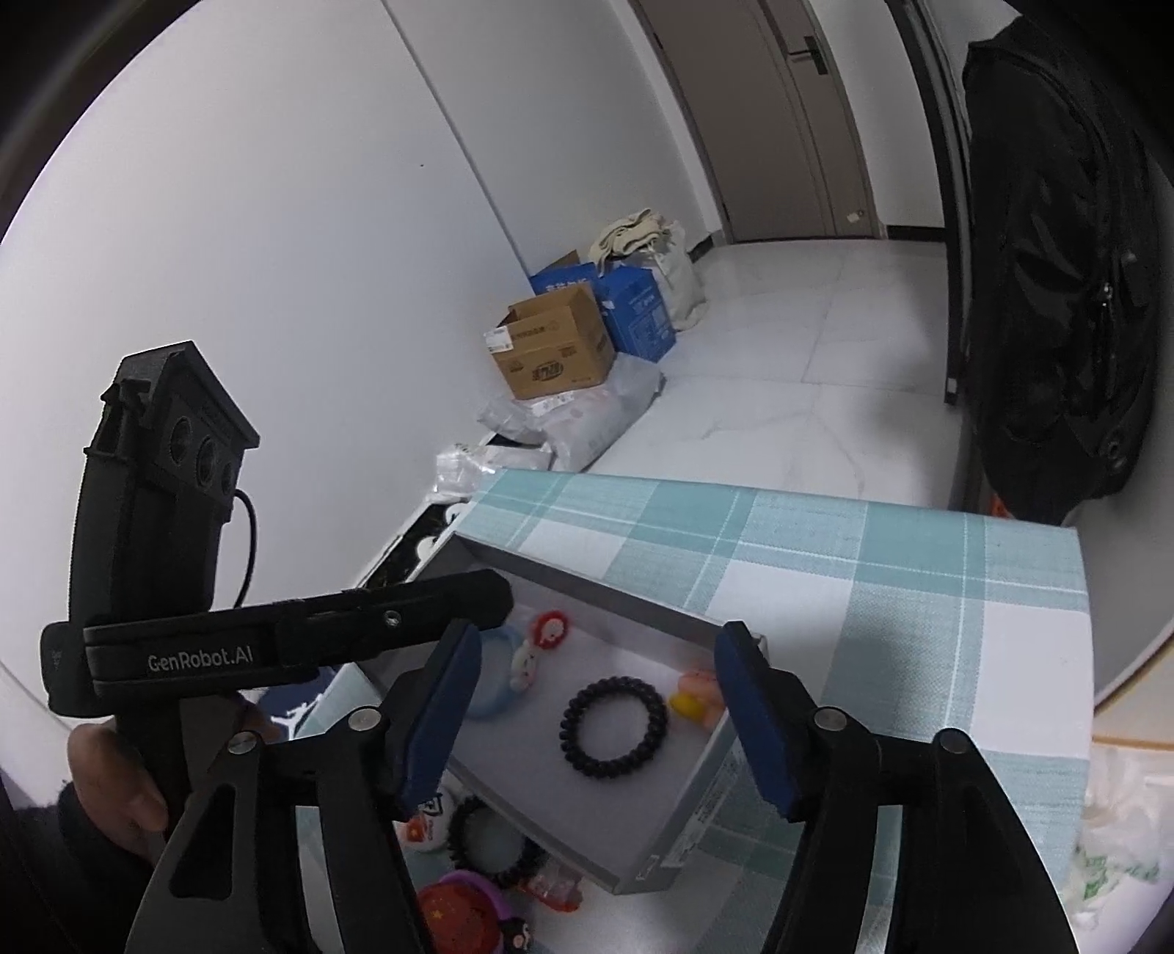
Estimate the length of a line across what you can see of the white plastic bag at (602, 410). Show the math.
Real size: about 40.1 cm
Opposite edges: (518, 441), (660, 390)
Size in pixels = sqrt((660 - 518)^2 + (441 - 390)^2) = 151 px
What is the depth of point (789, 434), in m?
0.925
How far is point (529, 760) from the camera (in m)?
0.196
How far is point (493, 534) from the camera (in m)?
0.339
